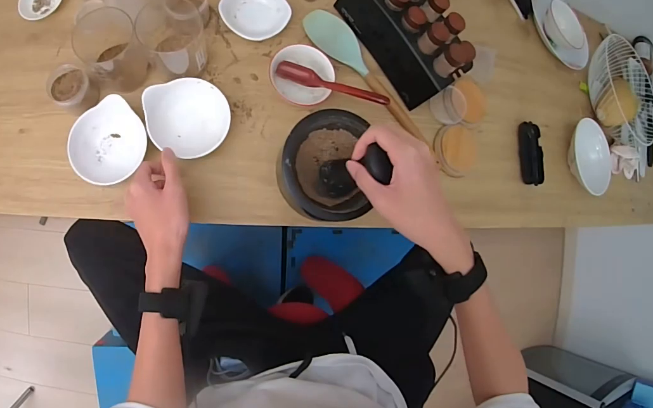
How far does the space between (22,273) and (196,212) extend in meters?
1.008

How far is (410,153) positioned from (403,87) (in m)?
0.239

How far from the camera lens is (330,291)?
2.790 feet

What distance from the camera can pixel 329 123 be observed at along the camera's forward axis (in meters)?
0.480

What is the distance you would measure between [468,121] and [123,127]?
0.535m

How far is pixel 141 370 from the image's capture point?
1.157 ft

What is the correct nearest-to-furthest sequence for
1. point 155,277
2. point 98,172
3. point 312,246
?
point 155,277, point 98,172, point 312,246

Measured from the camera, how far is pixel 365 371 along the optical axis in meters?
0.535

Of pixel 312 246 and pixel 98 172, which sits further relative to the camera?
pixel 312 246

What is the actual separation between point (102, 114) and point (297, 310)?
0.460 metres

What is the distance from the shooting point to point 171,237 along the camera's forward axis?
402mm

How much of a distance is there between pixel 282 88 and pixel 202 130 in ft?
0.426

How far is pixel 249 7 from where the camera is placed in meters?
0.536

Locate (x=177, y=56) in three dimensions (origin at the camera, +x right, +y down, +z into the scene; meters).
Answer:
(-0.179, -0.189, 0.441)

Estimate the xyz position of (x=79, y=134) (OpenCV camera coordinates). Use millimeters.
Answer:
(-333, -99, 450)

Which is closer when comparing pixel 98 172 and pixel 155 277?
pixel 155 277

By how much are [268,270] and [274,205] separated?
54.6cm

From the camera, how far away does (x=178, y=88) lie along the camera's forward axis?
47.2cm

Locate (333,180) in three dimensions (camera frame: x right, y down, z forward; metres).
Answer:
(0.009, -0.028, 0.463)

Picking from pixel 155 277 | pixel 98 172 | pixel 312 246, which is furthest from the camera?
pixel 312 246

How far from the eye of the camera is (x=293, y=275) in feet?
3.530

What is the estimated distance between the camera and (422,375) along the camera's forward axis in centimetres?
60.4

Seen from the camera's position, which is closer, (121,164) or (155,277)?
(155,277)
